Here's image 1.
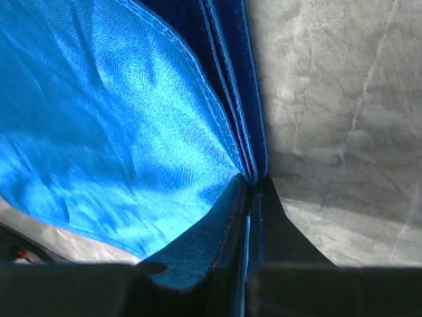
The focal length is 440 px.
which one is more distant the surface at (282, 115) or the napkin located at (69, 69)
the napkin located at (69, 69)

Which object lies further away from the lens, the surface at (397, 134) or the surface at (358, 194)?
the surface at (358, 194)

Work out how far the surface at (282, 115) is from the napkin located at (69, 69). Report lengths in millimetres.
about 85 mm

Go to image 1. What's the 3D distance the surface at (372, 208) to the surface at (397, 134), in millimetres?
about 35 mm

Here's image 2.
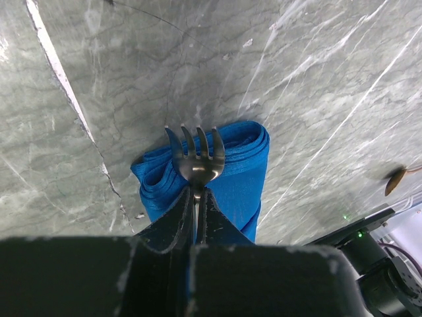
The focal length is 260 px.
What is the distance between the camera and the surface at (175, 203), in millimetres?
about 112 mm

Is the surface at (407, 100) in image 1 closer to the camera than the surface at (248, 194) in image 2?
yes

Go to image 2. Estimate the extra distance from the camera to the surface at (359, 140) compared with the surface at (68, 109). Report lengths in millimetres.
about 130 mm

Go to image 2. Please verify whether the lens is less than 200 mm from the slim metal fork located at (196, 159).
yes

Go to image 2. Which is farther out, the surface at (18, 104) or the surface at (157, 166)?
the surface at (157, 166)

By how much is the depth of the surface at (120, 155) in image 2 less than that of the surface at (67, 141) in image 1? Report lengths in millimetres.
85 mm

